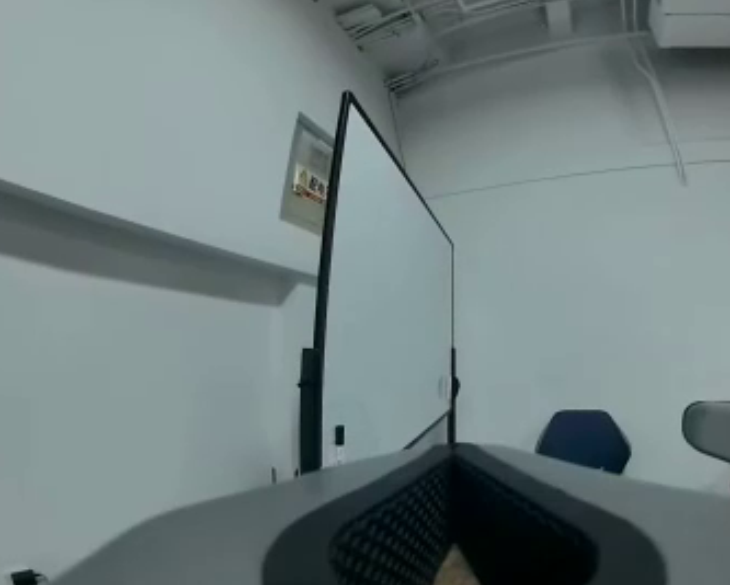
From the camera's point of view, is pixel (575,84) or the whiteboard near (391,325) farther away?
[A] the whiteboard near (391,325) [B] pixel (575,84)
B
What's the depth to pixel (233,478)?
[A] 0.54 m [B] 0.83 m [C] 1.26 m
C
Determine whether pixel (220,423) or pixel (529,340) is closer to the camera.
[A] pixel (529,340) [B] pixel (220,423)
B
